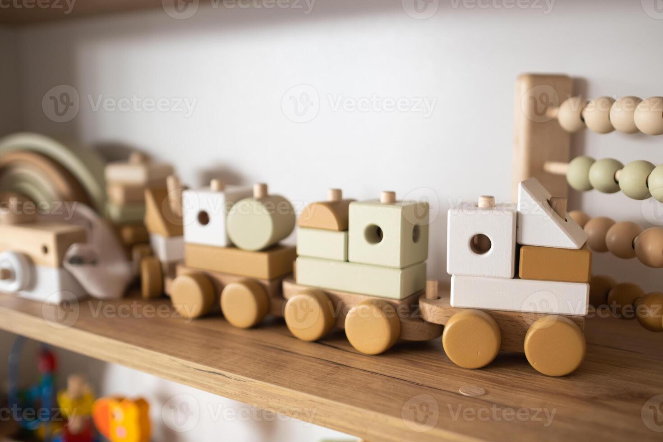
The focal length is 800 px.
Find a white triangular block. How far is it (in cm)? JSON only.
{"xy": [544, 220], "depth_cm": 44.6}
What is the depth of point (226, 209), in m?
0.55
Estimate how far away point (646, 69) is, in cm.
49.9
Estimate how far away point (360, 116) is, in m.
0.59
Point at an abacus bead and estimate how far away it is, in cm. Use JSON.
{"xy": [636, 179], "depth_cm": 45.8}
